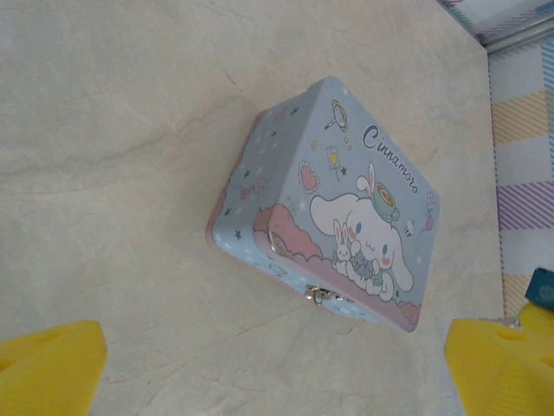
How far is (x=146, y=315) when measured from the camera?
211 mm

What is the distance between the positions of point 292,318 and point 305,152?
0.494 feet

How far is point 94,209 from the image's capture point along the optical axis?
19.7cm

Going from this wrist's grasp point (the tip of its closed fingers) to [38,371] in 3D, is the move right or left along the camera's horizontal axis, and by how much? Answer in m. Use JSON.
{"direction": "left", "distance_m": 0.048}

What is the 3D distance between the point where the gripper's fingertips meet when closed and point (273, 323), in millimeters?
190

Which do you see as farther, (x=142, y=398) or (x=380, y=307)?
(x=380, y=307)

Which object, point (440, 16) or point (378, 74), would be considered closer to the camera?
point (378, 74)

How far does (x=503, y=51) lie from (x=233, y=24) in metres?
0.68

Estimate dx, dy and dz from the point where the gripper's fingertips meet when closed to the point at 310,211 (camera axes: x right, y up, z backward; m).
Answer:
(0.022, 0.034, -0.111)

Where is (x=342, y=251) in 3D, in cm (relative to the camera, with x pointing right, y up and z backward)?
(4.6, -2.8, -22.0)

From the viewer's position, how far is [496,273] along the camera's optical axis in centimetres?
60.1

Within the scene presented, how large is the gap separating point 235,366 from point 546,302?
0.730 ft

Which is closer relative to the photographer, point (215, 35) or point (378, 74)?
point (215, 35)

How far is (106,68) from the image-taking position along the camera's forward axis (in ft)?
0.68

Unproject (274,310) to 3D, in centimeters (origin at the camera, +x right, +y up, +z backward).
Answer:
(0.2, -8.2, -27.5)

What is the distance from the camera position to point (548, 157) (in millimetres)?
630

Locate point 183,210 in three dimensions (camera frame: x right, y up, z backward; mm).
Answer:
(-61, -1, -232)

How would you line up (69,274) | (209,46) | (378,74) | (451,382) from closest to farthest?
(69,274) → (209,46) → (378,74) → (451,382)

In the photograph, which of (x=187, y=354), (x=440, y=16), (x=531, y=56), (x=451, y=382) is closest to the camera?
(x=187, y=354)

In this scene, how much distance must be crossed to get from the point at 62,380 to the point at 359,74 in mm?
385

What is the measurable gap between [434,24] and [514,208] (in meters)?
0.39

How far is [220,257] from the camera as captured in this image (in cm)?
24.8

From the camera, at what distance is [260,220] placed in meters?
0.19

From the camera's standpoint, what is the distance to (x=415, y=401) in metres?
0.40

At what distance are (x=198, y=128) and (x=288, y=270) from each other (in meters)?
0.12

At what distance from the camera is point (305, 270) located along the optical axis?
0.651 ft

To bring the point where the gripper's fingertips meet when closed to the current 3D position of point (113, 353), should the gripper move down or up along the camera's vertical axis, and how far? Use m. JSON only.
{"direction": "down", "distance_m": 0.049}
